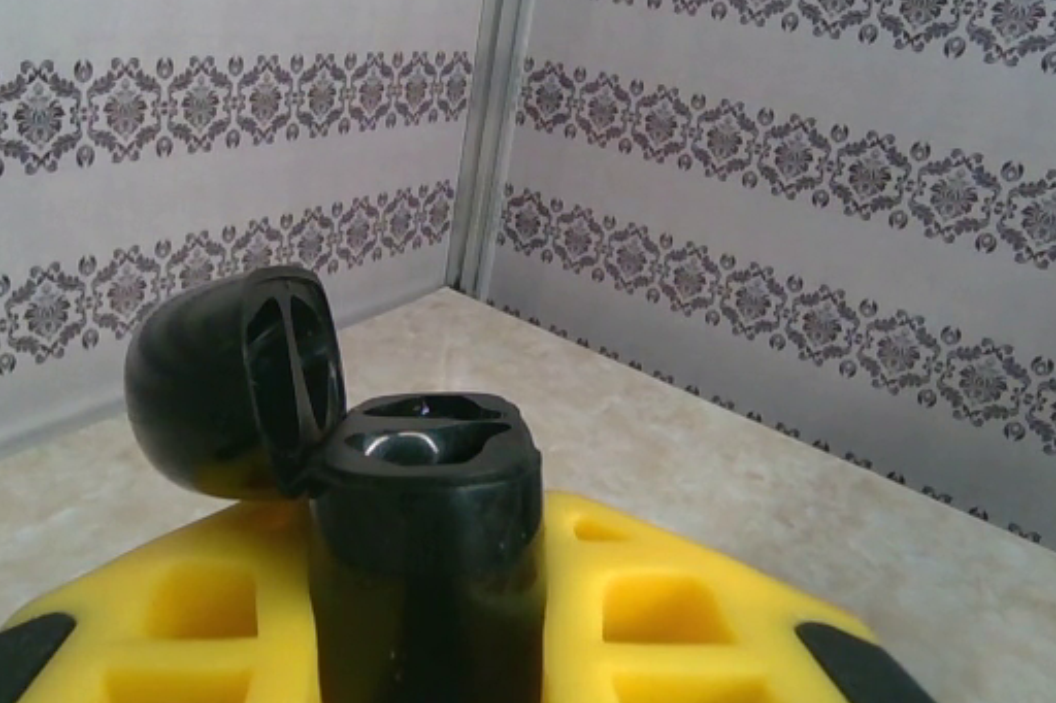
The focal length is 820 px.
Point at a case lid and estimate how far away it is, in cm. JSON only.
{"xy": [232, 365], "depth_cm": 6.5}
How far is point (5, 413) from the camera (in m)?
0.54
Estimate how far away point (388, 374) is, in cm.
66.0
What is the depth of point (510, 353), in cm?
72.3
